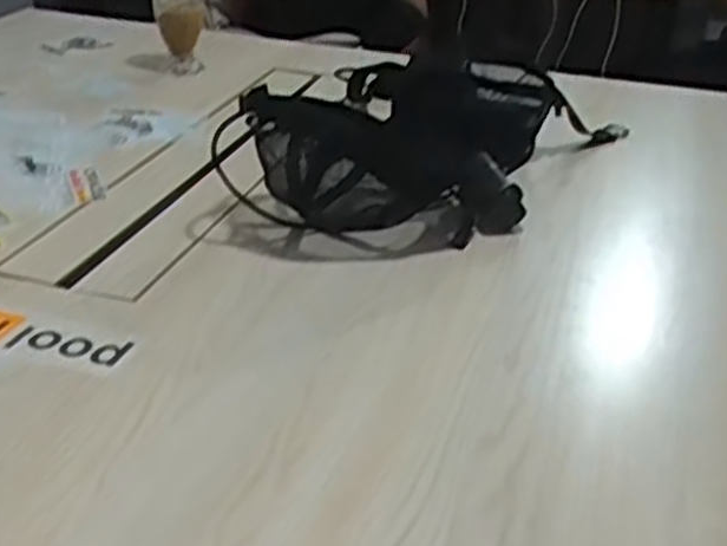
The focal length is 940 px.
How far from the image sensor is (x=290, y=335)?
78.8 centimetres

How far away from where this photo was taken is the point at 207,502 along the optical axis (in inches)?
23.43

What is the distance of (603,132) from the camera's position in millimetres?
1243

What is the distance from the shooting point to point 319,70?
1.489 m

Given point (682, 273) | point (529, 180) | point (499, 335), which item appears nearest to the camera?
point (499, 335)

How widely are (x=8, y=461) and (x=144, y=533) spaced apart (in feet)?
0.402

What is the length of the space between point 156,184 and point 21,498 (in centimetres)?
51.5

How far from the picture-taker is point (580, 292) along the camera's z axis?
34.16 inches

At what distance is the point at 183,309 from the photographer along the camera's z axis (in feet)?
2.682

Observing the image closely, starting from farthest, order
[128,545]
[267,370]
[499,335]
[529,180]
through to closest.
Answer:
[529,180], [499,335], [267,370], [128,545]

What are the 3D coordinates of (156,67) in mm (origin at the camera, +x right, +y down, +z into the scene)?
(-326, -323, 1488)

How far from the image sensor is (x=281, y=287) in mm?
857

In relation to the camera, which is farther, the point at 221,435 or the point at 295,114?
the point at 295,114

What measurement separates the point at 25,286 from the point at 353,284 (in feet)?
0.963

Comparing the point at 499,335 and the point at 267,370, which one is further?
the point at 499,335

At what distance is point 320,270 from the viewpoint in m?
0.899

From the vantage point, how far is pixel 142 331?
2.552 ft

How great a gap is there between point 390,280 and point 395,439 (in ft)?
0.804

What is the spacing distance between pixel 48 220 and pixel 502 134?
574mm

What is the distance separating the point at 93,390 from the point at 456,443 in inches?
10.68

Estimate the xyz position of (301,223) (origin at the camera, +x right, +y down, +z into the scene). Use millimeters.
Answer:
(-64, -50, 969)

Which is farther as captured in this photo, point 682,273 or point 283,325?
point 682,273

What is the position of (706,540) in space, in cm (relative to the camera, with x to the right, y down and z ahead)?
(22.1, 17.2, 60.9)
